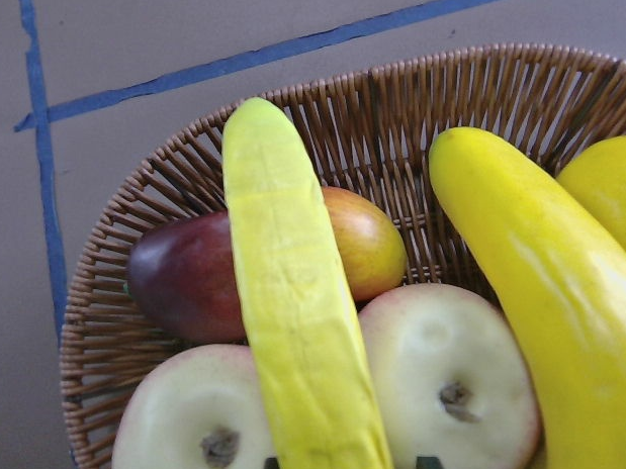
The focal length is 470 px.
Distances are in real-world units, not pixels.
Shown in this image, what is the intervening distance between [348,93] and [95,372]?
171 millimetres

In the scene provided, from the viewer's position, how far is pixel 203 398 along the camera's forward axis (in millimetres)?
166

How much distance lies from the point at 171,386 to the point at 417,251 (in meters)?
0.130

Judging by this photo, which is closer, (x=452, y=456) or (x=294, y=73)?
(x=452, y=456)

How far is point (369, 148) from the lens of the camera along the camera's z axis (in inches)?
9.19

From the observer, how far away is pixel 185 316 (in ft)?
0.635

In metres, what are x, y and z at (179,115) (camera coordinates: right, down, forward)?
(-0.076, -0.068, 0.266)

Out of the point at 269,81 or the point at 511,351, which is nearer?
the point at 511,351

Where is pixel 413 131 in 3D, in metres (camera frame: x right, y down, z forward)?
(0.049, -0.051, 0.230)

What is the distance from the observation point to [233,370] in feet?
0.564

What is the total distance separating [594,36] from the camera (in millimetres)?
249

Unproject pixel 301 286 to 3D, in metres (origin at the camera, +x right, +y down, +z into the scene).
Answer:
(-0.003, 0.015, 0.138)

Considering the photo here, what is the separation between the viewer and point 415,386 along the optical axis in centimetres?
16.2

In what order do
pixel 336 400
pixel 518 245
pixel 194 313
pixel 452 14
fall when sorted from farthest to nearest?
1. pixel 452 14
2. pixel 194 313
3. pixel 518 245
4. pixel 336 400

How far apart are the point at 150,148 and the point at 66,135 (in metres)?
0.053

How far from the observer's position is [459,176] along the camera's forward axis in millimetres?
182

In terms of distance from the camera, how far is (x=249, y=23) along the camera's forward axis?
0.271 metres

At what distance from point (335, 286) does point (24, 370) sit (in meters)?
0.208

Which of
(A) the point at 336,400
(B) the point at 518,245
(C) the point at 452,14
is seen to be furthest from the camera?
(C) the point at 452,14

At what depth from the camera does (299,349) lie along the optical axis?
13.2cm

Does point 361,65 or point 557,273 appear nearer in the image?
point 557,273

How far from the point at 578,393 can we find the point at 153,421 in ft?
0.458

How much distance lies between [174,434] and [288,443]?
0.180 feet
